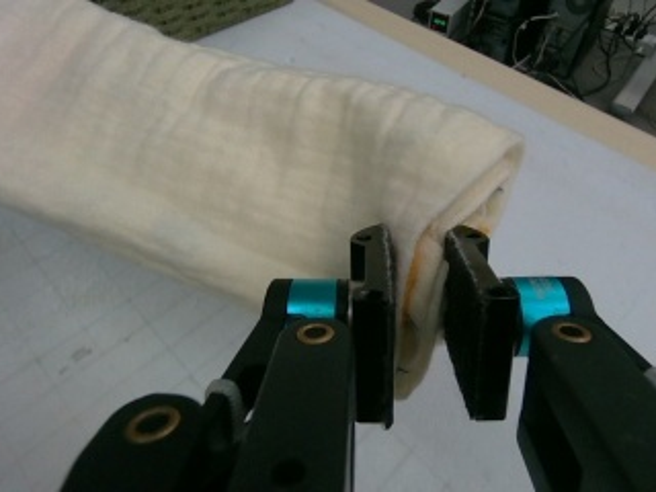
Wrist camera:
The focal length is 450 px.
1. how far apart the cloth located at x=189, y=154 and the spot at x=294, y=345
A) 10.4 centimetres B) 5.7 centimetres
A
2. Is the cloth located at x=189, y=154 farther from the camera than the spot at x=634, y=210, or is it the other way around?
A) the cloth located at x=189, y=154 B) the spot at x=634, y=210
B
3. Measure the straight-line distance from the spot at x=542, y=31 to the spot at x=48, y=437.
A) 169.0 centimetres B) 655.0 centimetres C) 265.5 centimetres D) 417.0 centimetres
A
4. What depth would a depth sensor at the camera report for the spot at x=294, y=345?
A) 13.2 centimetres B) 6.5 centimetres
B
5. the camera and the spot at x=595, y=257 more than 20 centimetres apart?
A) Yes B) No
A
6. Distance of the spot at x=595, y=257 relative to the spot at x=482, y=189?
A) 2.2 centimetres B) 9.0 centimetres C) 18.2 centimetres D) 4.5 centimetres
C
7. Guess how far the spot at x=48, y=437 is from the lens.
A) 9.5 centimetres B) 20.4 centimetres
B
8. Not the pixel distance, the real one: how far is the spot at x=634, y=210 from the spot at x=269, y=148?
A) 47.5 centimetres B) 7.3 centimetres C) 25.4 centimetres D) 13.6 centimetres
C
